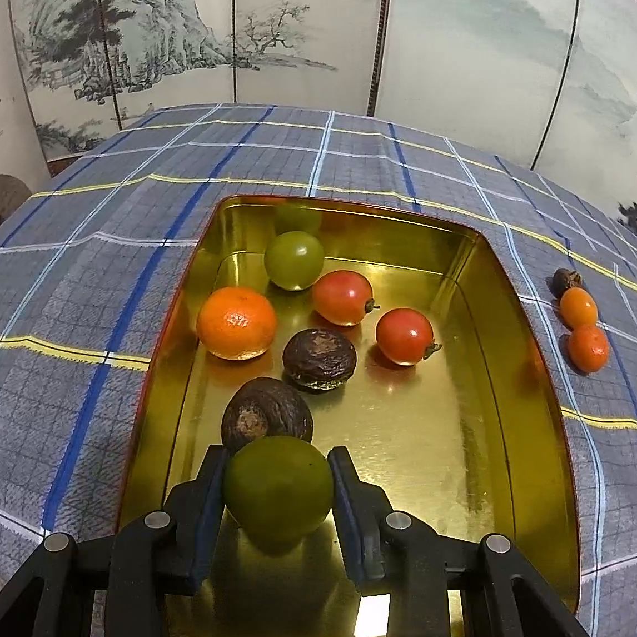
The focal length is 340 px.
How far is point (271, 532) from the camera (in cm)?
10.1
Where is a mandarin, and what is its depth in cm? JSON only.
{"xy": [235, 322], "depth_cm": 16.0}
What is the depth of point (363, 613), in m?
0.115
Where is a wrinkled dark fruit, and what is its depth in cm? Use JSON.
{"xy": [267, 407], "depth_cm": 13.8}
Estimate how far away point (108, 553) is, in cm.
6.7
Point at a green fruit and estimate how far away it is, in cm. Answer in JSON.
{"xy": [294, 254], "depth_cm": 19.0}
